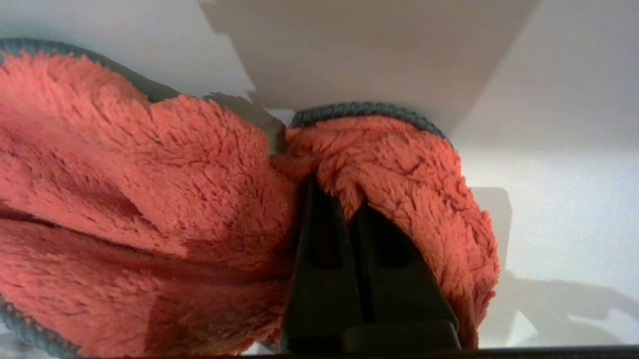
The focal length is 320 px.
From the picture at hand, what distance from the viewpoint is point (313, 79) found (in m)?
0.12

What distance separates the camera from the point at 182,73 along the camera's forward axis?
0.12 meters

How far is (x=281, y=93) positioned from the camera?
0.409 ft

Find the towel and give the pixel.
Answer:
(164, 199)

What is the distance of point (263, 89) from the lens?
0.404ft

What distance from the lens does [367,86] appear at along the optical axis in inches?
4.74
